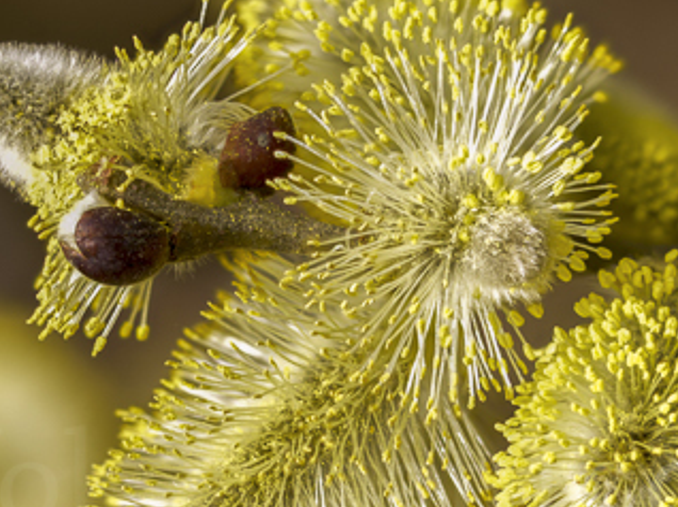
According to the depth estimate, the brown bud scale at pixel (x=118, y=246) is 58mm from the camera.
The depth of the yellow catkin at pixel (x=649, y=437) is 59mm.
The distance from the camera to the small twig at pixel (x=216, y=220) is 62mm.
